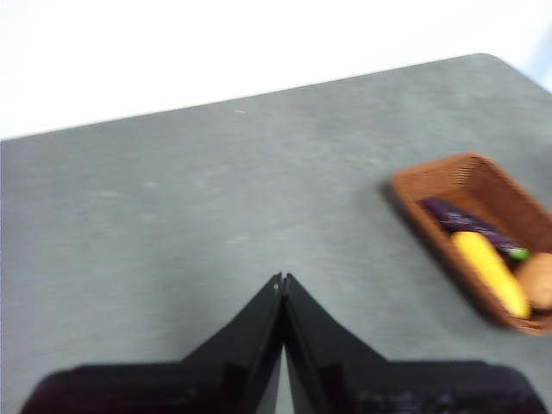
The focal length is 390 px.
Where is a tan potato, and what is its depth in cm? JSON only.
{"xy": [533, 273], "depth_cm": 52.9}
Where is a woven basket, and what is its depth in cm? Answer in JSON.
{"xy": [467, 178], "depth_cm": 69.6}
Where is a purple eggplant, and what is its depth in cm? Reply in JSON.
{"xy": [451, 216], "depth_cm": 60.8}
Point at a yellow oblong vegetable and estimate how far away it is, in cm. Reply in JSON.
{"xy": [476, 249], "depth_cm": 55.3}
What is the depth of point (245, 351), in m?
0.08
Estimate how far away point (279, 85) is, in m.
0.87
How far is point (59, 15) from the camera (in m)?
0.60
